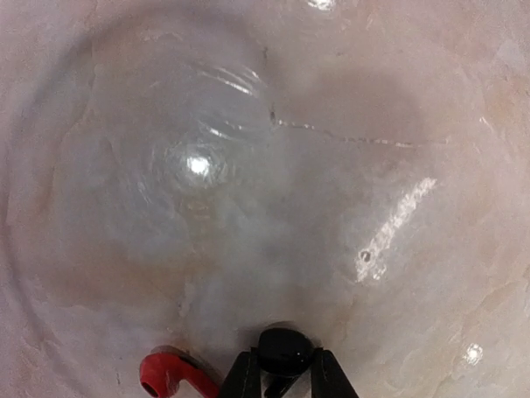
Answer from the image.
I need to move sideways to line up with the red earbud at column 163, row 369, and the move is 0.04 meters to the left.
